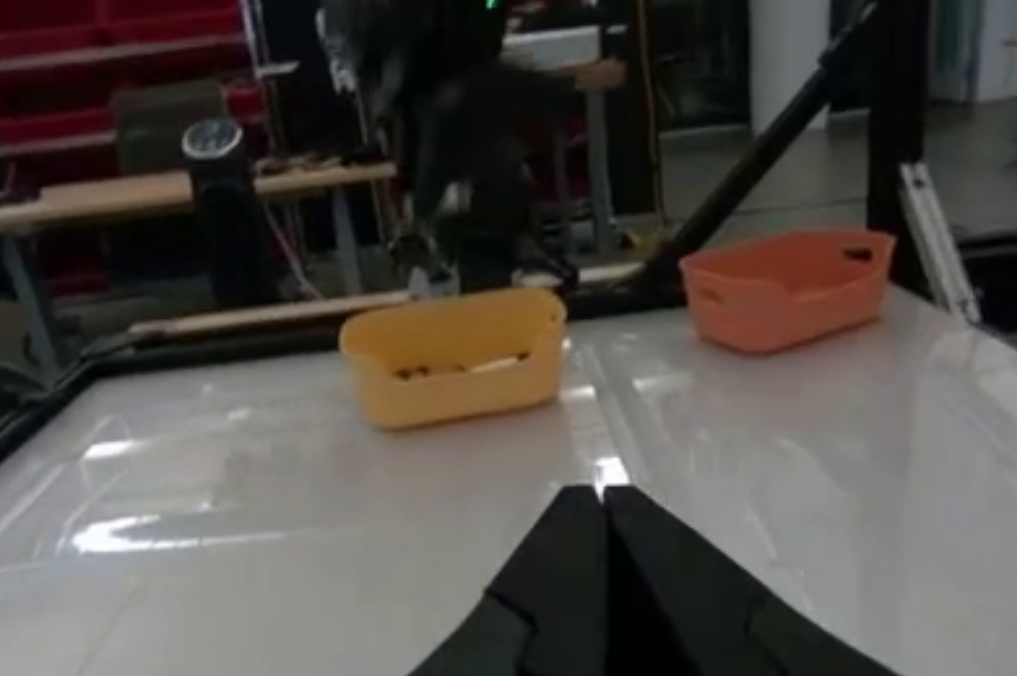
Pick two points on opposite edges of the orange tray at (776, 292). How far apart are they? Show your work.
True size ≈ 16.0 cm
Opposite edges: (690, 313), (888, 267)
Size in the image = √((888 − 690)² + (313 − 267)²) = 203 px
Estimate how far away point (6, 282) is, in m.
3.560
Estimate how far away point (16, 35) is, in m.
3.475
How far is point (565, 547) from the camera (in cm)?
8.5
